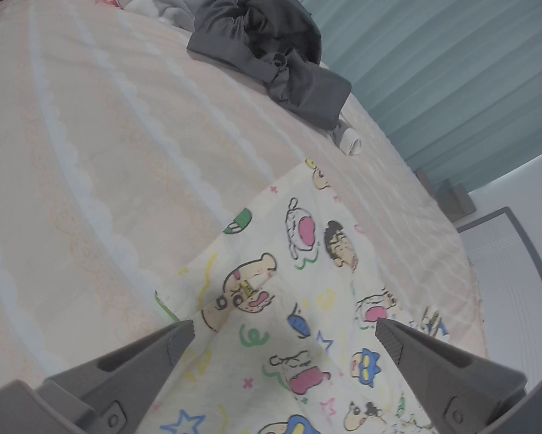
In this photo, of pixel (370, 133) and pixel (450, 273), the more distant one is pixel (370, 133).
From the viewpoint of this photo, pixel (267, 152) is 22.4 cm away.
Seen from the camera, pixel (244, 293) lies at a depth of 12.9 cm.
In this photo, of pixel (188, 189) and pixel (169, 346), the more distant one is pixel (188, 189).
